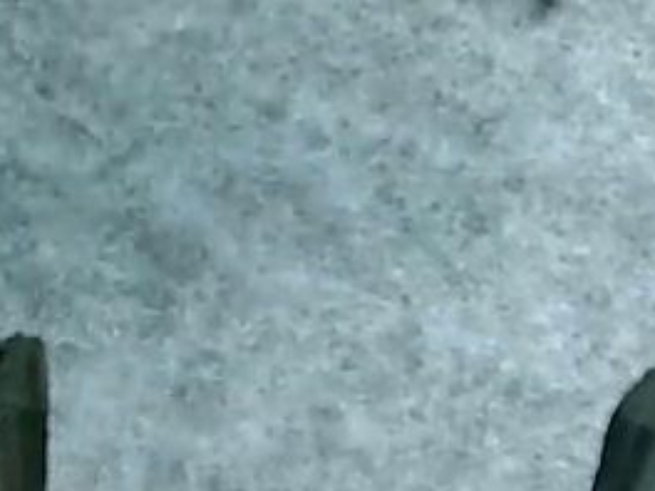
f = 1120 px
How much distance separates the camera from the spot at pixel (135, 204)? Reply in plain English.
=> About 0.158 metres.
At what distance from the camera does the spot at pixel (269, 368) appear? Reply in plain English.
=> Roughly 0.162 metres from the viewpoint.
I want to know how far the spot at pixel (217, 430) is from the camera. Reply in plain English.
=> Maybe 0.161 metres.
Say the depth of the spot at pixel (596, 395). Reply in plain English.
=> It's roughly 0.170 metres from the lens.
